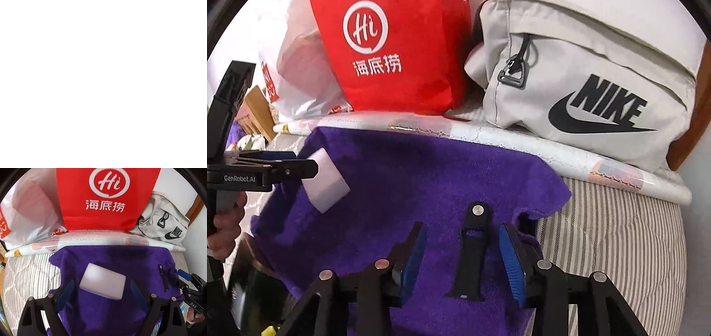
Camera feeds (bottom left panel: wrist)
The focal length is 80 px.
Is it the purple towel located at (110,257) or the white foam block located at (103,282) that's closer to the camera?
the white foam block
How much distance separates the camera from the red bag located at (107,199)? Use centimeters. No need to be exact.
15 cm
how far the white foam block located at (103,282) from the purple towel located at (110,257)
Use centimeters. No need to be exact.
7 cm
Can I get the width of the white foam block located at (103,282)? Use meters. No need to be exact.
0.05 m
